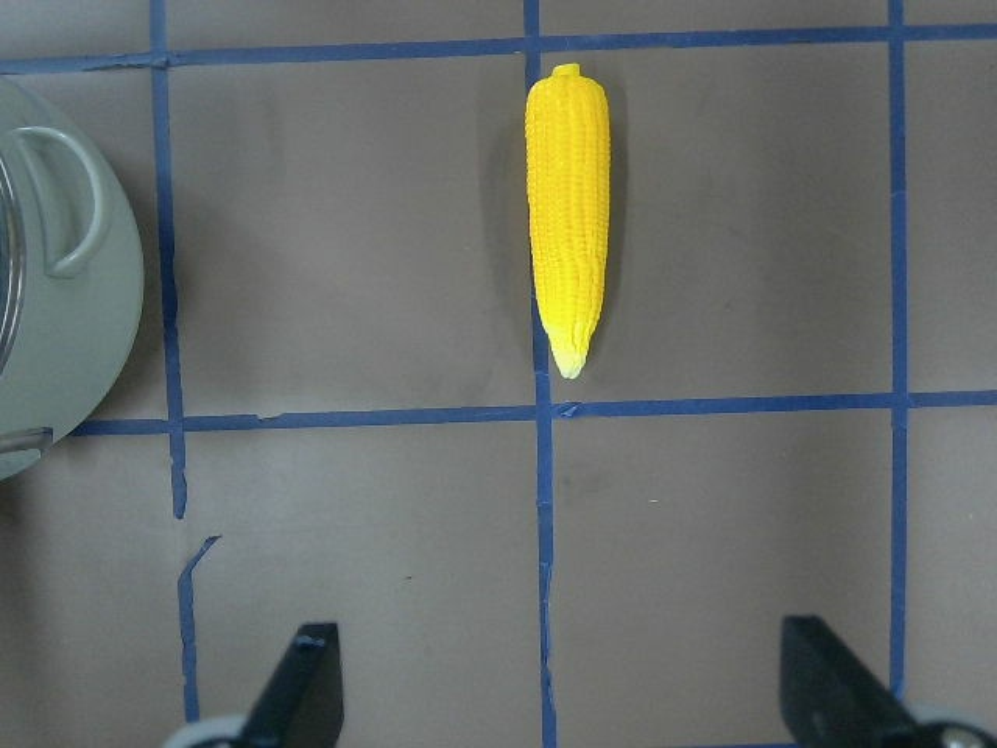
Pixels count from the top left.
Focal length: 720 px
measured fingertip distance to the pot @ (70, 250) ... 333 mm
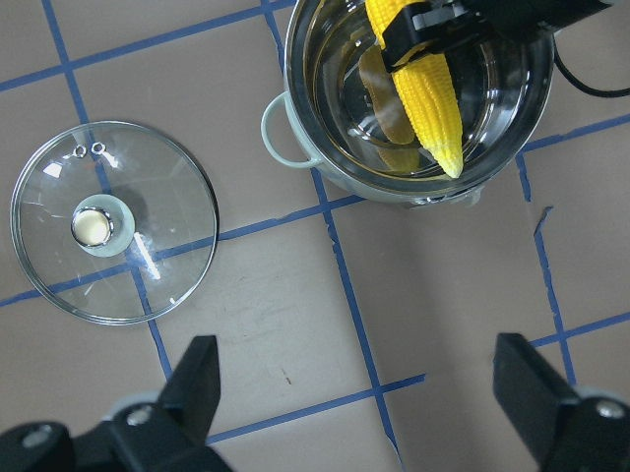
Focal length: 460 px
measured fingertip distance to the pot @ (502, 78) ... 391 mm
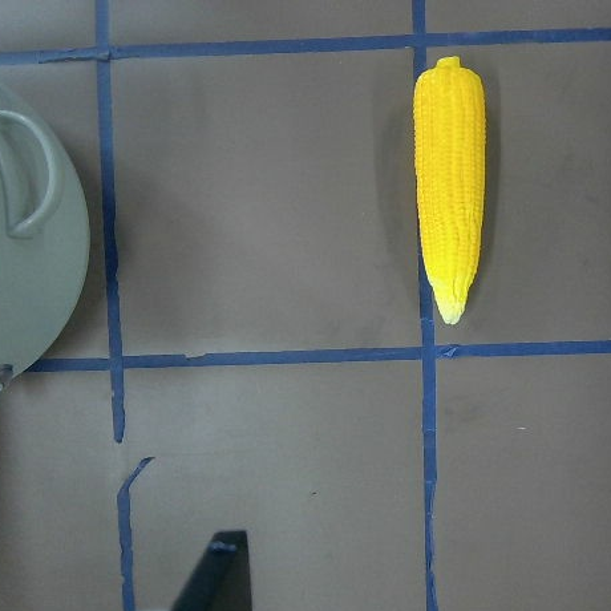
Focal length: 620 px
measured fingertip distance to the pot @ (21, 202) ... 332 mm
